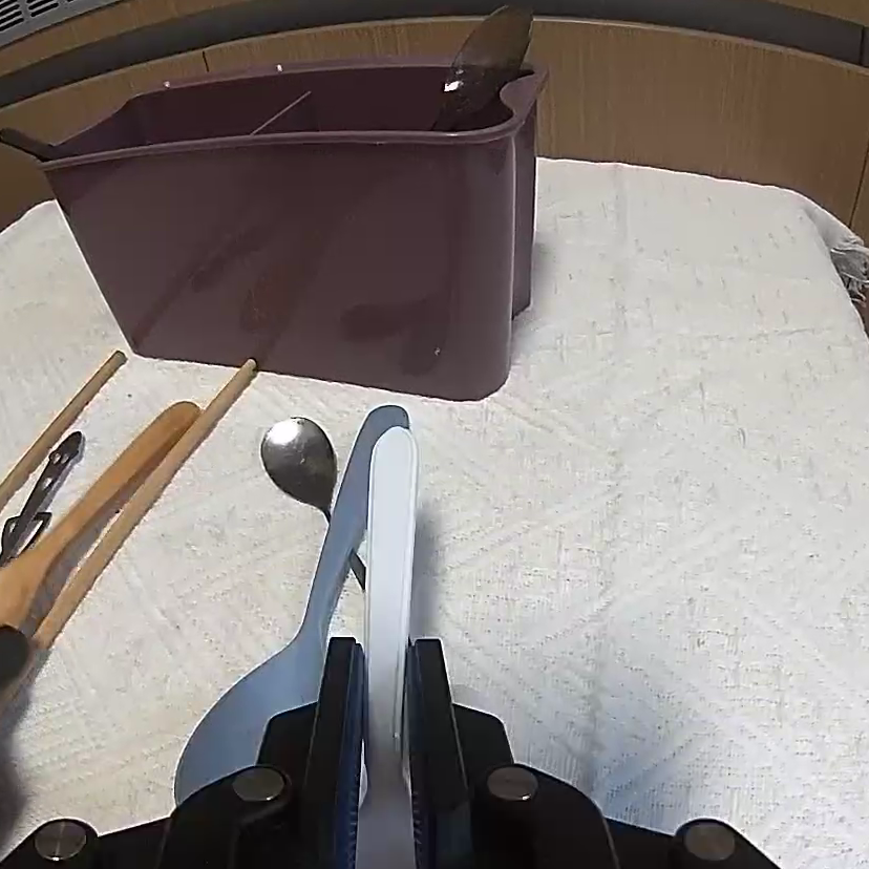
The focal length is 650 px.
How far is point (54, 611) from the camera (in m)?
0.202
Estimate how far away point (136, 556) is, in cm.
21.4
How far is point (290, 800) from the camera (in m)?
0.074
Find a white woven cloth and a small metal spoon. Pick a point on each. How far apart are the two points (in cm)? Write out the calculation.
White woven cloth: at (682, 571), depth ≈ 18.2 cm
Small metal spoon: at (297, 457), depth ≈ 22.5 cm
Offset in the image plane ≈ 12.7 cm
Depth offset = 22.5 - 18.2 = 4.3 cm
Distance = sqrt(offset in the image plane^2 + depth offset^2) = sqrt(12.7^2 + 4.3^2) = 13.4 cm
